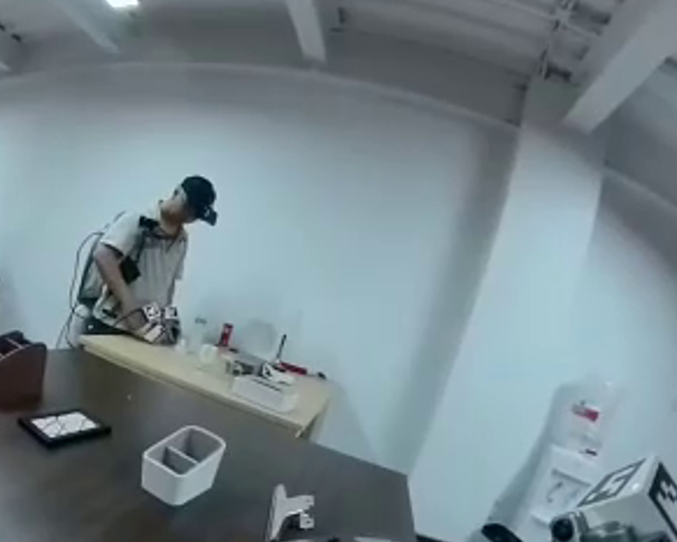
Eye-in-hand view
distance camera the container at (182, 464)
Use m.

The image puts the container at (182, 464) at a depth of 0.5m.

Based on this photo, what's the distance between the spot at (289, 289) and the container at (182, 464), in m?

The spot at (289, 289) and the container at (182, 464) are 1.7m apart.

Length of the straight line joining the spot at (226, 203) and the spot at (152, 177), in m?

The distance of the spot at (226, 203) from the spot at (152, 177) is about 0.7m.

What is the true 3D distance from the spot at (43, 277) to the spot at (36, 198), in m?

The distance from the spot at (43, 277) to the spot at (36, 198) is 0.8m.

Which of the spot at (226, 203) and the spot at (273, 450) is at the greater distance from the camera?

Between the spot at (226, 203) and the spot at (273, 450), the one lying at greater depth is the spot at (226, 203).

